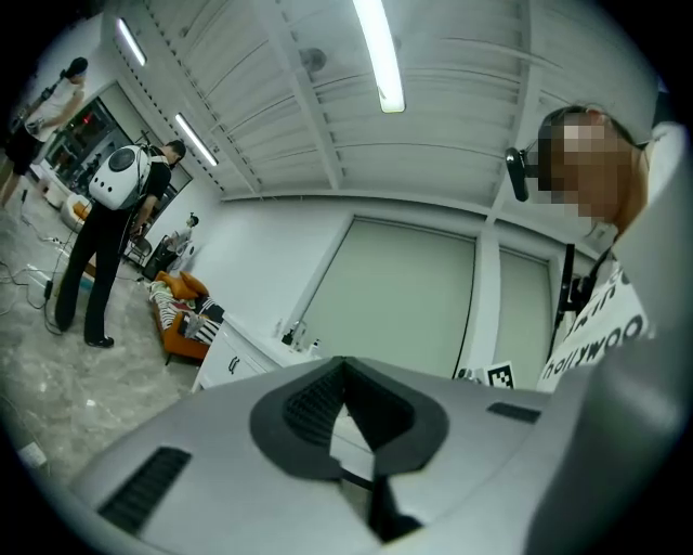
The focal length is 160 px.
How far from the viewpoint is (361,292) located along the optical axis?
1668 mm

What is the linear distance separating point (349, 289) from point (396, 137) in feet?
5.502

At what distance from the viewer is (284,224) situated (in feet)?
7.561

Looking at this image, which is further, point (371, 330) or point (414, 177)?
point (414, 177)

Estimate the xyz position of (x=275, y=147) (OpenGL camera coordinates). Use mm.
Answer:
(-1035, 1935, -1938)

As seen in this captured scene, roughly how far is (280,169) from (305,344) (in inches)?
104.65

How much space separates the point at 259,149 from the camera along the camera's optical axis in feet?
6.635

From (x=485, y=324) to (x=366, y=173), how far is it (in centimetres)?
206.9

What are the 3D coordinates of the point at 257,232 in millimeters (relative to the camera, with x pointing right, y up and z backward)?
(-1439, 748, -2430)

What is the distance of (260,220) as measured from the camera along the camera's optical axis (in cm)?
257.8

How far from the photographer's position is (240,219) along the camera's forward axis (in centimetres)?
284.9

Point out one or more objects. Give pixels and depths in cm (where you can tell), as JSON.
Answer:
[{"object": "orange sofa", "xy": [178, 324]}, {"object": "white wall", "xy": [261, 244], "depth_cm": 223.3}]

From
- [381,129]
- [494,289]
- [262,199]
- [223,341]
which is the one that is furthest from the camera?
[262,199]

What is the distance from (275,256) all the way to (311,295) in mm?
753

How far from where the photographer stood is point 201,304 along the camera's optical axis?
6.161 feet

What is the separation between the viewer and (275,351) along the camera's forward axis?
2.896 ft

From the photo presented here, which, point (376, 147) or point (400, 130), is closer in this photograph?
point (400, 130)

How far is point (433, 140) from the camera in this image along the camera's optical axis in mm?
1180
